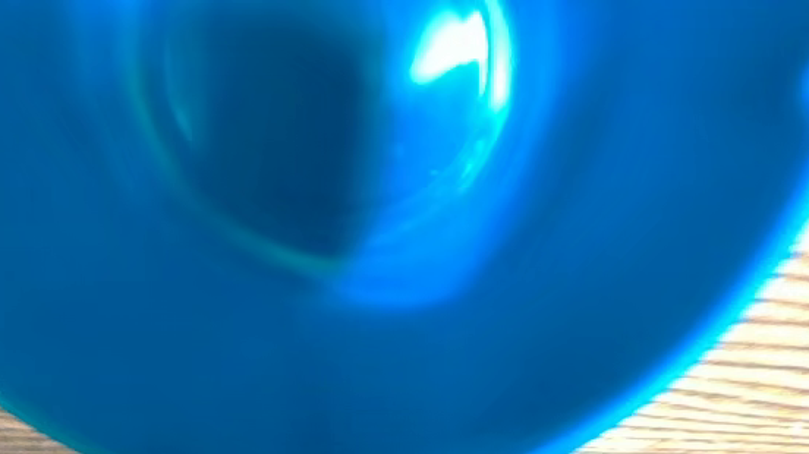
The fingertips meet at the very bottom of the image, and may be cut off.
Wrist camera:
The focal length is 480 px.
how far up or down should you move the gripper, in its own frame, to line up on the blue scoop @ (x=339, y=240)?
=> Up by 4 centimeters.
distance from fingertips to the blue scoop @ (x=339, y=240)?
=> Roughly 4 centimeters.
